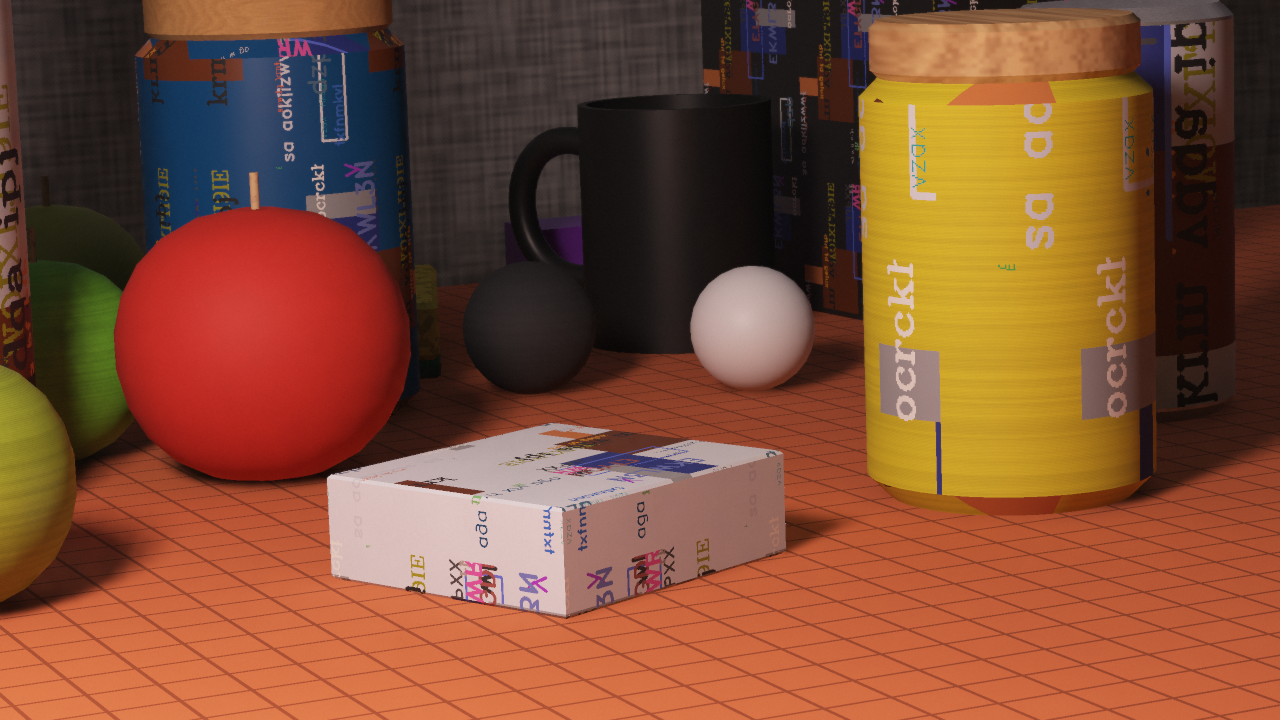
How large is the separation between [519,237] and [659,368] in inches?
4.34

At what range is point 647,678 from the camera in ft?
2.211

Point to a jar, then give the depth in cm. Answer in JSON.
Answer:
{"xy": [1008, 260], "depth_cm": 80.5}

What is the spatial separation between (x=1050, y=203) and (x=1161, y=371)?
0.483 feet

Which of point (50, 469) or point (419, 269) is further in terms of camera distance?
point (419, 269)

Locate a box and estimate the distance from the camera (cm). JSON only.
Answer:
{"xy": [557, 517], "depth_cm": 72.4}

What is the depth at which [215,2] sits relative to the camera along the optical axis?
0.954 meters

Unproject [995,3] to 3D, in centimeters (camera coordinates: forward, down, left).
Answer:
(111.1, -12.4, -12.4)

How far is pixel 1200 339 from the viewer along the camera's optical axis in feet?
3.079

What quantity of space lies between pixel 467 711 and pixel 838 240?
53.9 cm

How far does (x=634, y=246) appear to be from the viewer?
1098 millimetres

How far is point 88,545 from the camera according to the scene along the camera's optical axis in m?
0.825

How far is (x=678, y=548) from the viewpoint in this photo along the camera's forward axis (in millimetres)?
755

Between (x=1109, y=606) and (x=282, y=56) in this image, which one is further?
(x=282, y=56)

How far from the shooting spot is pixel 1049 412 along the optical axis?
2.661 feet

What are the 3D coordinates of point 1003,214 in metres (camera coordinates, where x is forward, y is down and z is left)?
(0.803, -0.037, -0.091)

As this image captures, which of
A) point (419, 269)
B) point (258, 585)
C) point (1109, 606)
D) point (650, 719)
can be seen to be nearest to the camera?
point (650, 719)

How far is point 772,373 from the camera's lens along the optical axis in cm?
100.7

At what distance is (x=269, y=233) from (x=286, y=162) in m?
0.085
